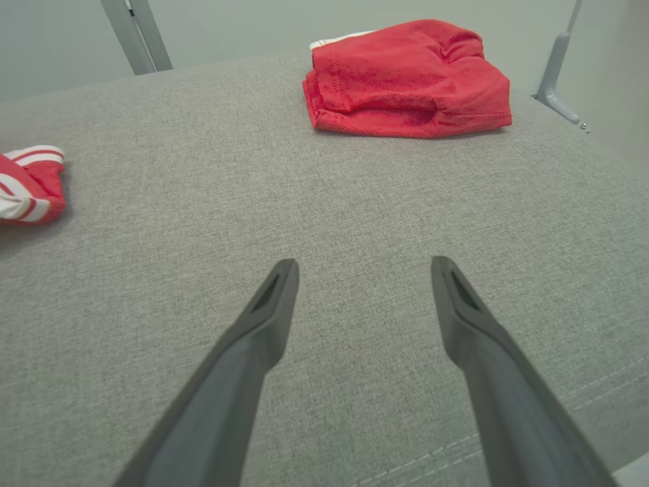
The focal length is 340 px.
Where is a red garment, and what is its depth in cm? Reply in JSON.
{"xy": [402, 82], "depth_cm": 26.1}
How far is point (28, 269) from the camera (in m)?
0.180
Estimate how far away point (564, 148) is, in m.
0.258
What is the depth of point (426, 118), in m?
0.260
